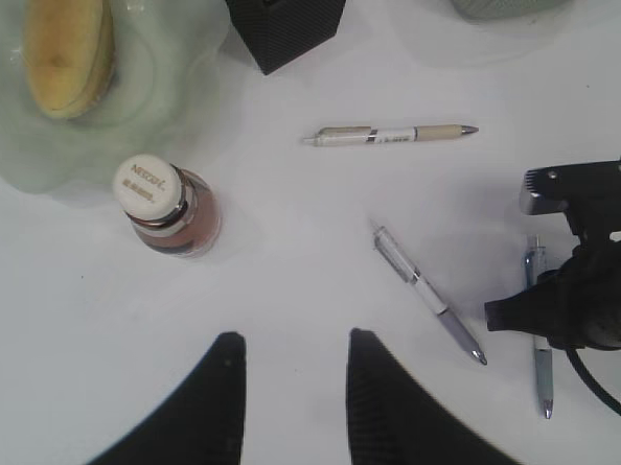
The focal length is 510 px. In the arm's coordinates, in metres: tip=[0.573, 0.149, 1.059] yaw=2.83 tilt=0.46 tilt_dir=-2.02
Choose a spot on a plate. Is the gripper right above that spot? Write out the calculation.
Plate: pixel (168, 41)
Where the gripper would land: (266, 305)
Gap right in the picture ~ -0.081 m
Gap up in the picture ~ 0.216 m
Picture right, in the arm's axes = (cos(yaw), sin(yaw)) = (cos(2.83), sin(2.83)) = (-0.952, 0.307)
Picture up, in the arm's axes = (-sin(yaw), cos(yaw)) = (-0.307, -0.952)
Move = gap right * picture right + gap up * picture up = -0.081 * (-0.952, 0.307) + 0.216 * (-0.307, -0.952) = (0.011, -0.230) m
Target = tip + move = (0.573, 0.149) + (0.011, -0.230) = (0.584, -0.081) m
Length of the move = sqrt(0.011**2 + (-0.230)**2) = 0.230 m
Lined up (within 0.02 m)? 0.230 >= 0.02, so no
